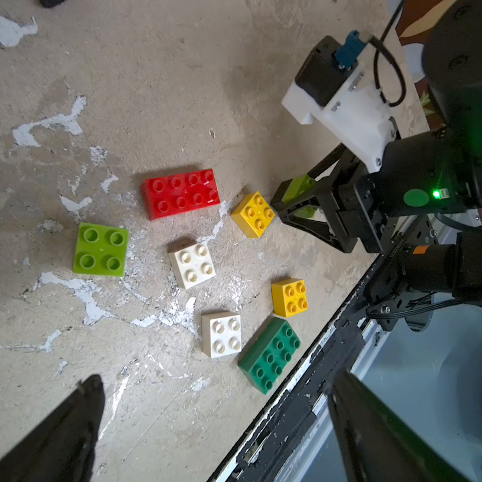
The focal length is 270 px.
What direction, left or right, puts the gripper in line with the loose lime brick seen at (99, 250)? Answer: Left.
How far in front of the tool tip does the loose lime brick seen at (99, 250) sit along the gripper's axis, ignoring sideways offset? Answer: 9.6 centimetres.
